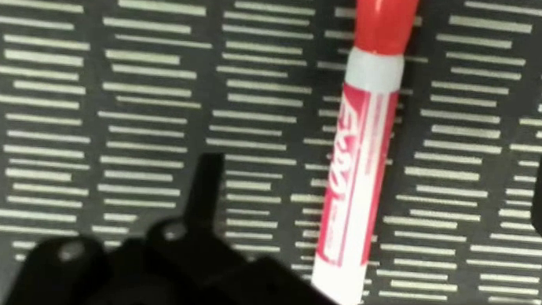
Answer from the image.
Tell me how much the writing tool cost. I can't tell what it cost from a photo.
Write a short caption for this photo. A black gripper beside a red and white marker on a dark, dash-patterned surface.
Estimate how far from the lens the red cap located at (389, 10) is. 16.1 cm
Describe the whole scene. A red and white marker with a red cap lies on a dark surface covered in rows of short, light-coloured dashes. A black gripper reaches in from the bottom of the view, next to the marker's lower end. Another bit of something black shows at the right edge.
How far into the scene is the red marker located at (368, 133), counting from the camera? 18.2 cm
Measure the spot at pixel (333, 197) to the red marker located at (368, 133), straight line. 2.7 cm
